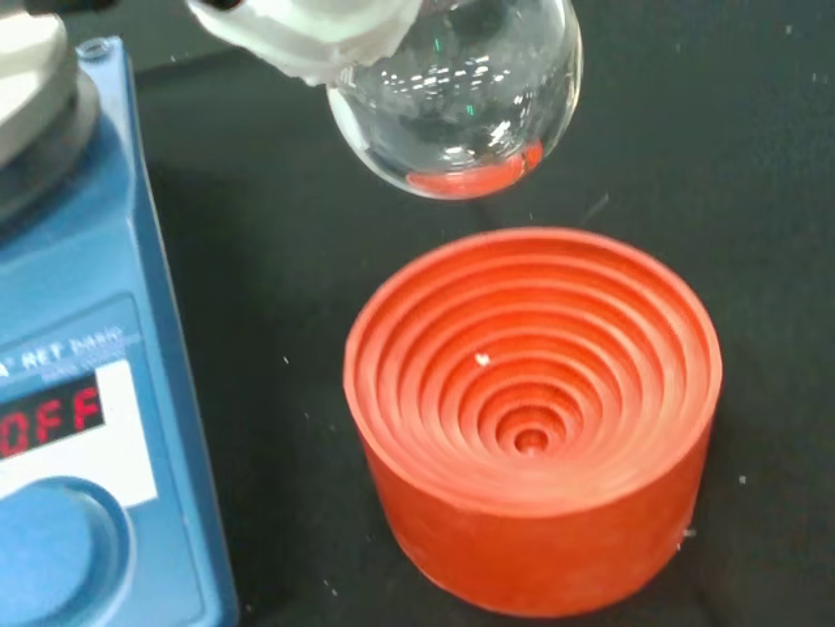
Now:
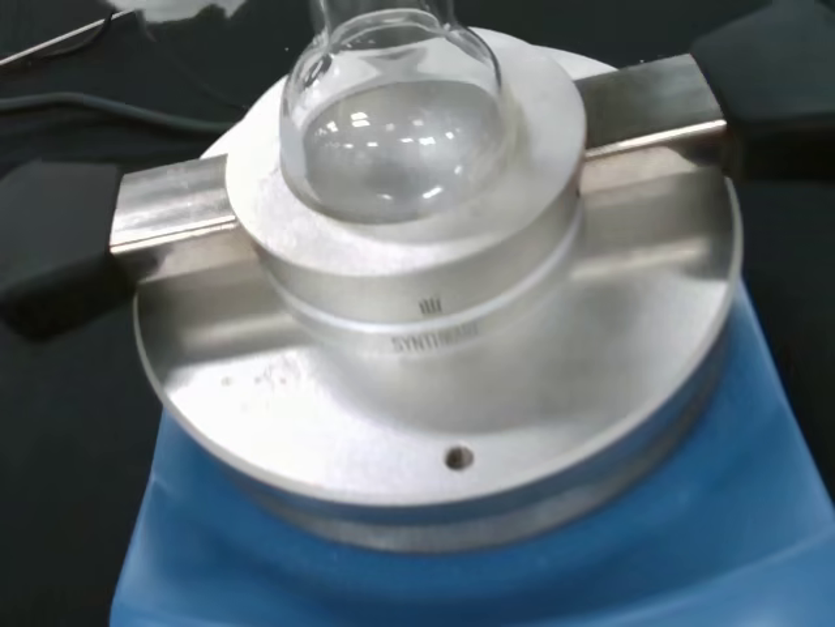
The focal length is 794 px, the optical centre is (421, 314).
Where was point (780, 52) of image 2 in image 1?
out of view
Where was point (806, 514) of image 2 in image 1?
[112, 221]
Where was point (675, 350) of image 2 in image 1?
out of view
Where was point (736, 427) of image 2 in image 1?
[91, 196]
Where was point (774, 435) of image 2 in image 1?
[113, 194]
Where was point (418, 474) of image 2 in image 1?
out of view
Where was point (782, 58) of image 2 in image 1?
out of view
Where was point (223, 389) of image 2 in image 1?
out of view
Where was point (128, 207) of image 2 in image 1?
out of view
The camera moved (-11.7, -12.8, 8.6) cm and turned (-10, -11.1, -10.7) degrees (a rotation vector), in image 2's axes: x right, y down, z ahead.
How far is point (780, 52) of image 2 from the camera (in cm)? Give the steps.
In image 1: out of view, so can't triangulate
Estimated depth: about 16.8 cm
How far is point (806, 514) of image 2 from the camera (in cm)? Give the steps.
In image 1: (112, 221)
Lens distortion: small
Corrected for the turn = (112, 221) rotated by (10, 11.1, 10.7) degrees = (304, 43)
Disparity in x = 304 - 806 = -502 px
Pixels from centre = 304 - 421 = -117 px
Depth = (focal length * move right - pixels from centre * move ahead) / disparity = (794 * (-11.7) - (-117) * 8.6) / (-502) = (-9289.8 - (-1006.2)) / (-502) = -8283.6 / (-502) = 16.5 cm
